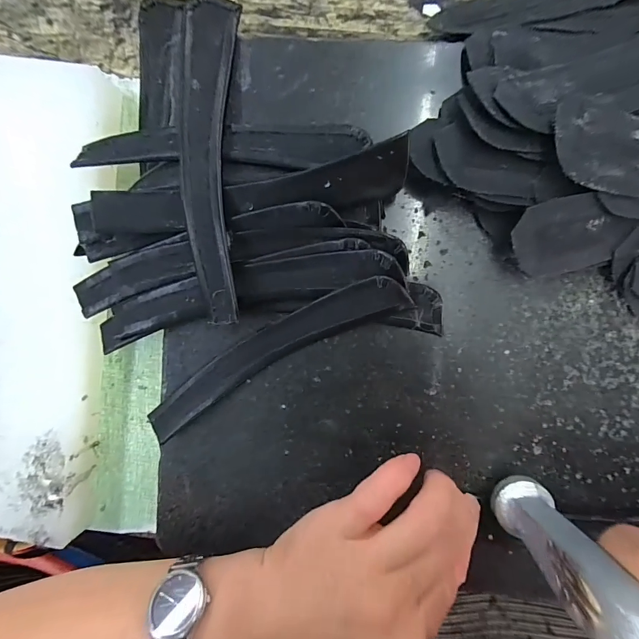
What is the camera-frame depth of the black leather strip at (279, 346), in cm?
19.3
